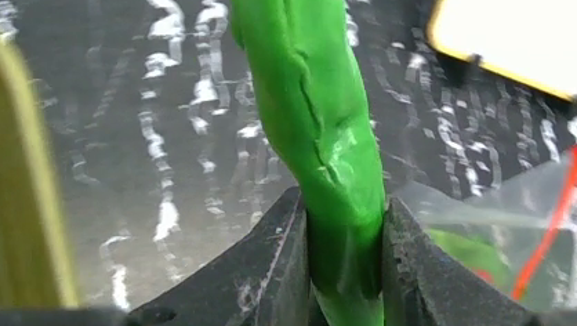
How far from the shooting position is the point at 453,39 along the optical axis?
571mm

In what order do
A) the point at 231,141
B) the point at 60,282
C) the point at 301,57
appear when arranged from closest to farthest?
1. the point at 301,57
2. the point at 60,282
3. the point at 231,141

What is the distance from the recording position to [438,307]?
0.248 ft

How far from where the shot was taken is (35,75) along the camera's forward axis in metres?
0.45

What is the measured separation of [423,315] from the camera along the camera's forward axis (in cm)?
7.6

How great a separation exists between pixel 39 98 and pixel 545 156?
1.633ft

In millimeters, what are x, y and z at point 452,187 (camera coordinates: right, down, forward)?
(159, 23, 566)

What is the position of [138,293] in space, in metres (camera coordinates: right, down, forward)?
(-0.102, 0.090, 0.433)

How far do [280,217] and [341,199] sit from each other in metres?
0.01

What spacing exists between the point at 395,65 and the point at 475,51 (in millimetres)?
83

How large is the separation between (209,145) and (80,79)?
4.18 inches

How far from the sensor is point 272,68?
0.10m

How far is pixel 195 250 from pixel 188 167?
0.208 feet

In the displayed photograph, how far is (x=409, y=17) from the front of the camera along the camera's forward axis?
60.6cm

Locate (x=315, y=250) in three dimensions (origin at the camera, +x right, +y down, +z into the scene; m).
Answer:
(0.006, 0.019, 0.131)

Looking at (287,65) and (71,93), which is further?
(71,93)

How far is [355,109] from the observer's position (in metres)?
0.11

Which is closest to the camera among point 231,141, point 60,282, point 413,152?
point 60,282

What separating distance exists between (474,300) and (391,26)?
0.54 metres

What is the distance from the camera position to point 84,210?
434 millimetres

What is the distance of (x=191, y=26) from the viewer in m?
0.51

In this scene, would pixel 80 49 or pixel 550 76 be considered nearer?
pixel 80 49

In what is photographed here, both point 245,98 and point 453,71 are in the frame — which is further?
point 453,71
